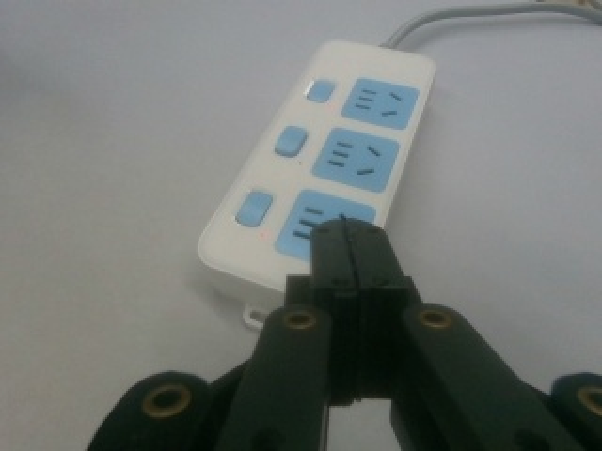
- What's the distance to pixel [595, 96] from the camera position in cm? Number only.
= 25.4
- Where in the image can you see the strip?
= [324, 160]
